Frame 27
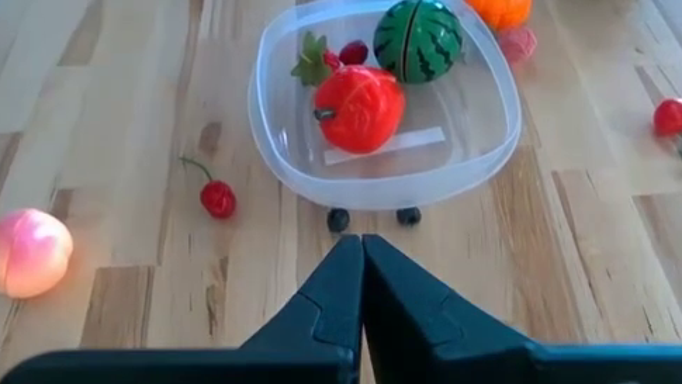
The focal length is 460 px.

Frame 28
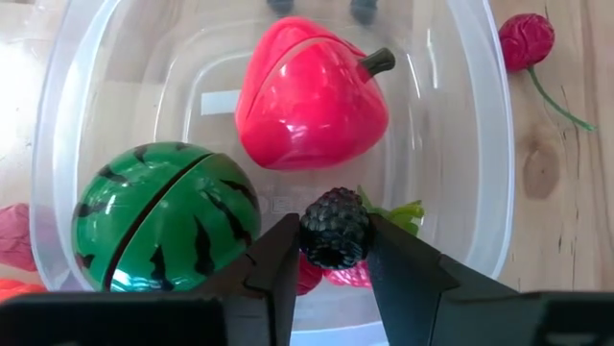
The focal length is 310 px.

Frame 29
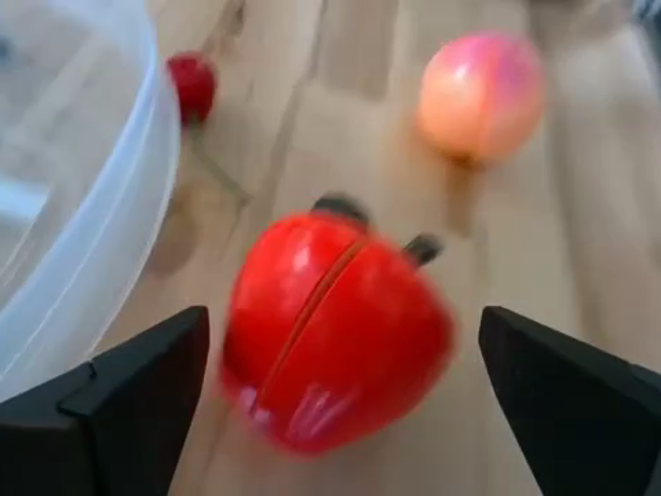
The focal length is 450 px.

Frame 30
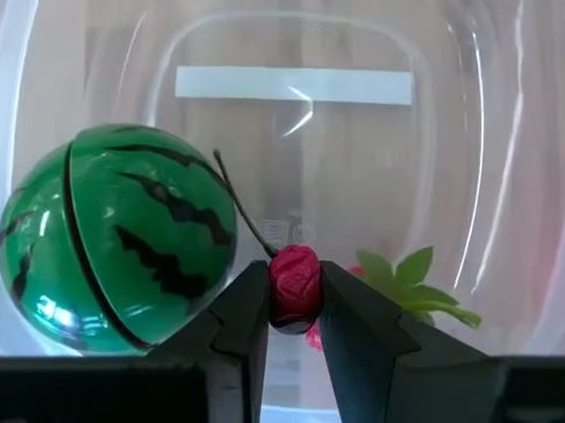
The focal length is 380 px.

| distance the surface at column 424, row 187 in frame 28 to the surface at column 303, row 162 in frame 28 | 6.8 cm |
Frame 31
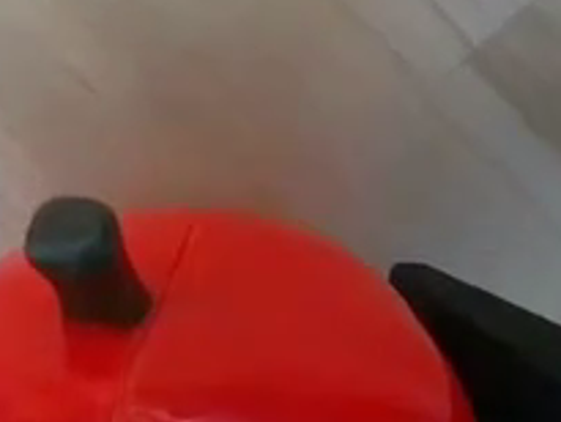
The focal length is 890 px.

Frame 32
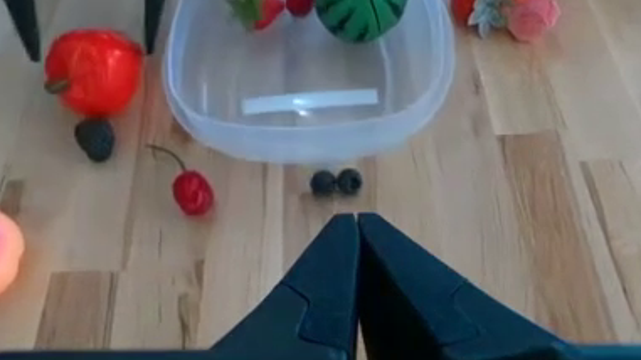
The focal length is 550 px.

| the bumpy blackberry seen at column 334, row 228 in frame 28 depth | 9.3 cm |
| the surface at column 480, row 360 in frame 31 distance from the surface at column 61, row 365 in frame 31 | 4.3 cm |
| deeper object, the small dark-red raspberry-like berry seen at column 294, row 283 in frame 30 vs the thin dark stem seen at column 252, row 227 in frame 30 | The thin dark stem |
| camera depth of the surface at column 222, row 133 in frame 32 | 33.0 cm |
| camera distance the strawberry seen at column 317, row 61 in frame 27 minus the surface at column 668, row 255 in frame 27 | 6.0 cm |
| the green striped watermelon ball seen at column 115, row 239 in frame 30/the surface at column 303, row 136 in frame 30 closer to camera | The green striped watermelon ball seen at column 115, row 239 in frame 30 |
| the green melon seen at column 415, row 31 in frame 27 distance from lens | 31.8 cm |
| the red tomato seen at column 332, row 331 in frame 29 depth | 8.4 cm |
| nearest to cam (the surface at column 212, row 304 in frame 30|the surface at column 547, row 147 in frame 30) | The surface at column 212, row 304 in frame 30 |
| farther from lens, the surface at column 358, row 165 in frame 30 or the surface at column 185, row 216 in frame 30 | The surface at column 358, row 165 in frame 30 |
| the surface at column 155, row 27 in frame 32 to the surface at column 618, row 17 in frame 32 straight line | 32.5 cm |
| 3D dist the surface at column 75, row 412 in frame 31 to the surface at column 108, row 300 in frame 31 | 0.9 cm |
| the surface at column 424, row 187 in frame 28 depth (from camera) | 15.0 cm |
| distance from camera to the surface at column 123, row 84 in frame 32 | 33.4 cm |
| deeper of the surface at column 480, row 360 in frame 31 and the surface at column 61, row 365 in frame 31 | The surface at column 480, row 360 in frame 31 |
